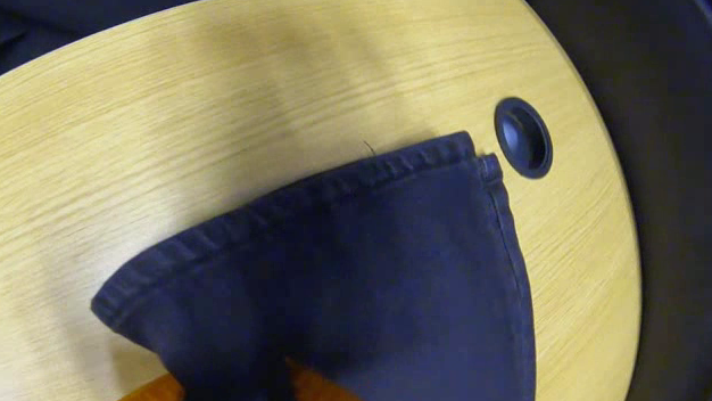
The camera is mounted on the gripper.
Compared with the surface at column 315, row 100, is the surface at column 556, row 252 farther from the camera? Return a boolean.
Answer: true
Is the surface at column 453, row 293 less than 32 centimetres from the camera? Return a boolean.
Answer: true
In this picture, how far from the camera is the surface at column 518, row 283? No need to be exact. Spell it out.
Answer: eighteen centimetres
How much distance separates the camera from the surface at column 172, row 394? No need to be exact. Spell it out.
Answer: ten centimetres
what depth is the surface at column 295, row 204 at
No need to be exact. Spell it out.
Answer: fourteen centimetres
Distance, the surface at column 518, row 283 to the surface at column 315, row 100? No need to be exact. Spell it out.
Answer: fifteen centimetres
